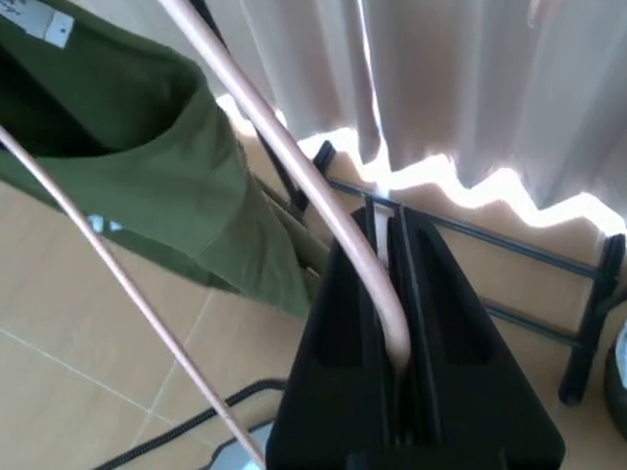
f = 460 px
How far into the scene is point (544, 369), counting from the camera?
roughly 34.4 in
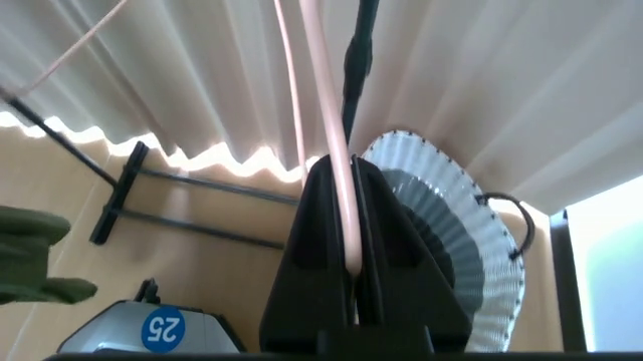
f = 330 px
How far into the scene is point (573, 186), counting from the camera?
roughly 36.0 in
